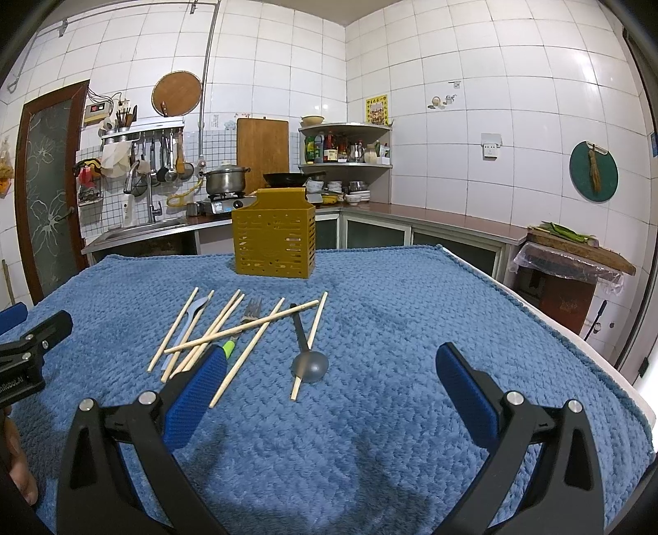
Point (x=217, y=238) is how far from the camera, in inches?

48.4

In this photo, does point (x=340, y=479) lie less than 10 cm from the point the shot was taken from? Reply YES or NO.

NO.

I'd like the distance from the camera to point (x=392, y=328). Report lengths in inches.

12.5

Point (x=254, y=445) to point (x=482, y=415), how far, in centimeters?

16.8

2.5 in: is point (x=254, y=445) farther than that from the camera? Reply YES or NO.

YES.

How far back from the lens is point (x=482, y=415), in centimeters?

6.0

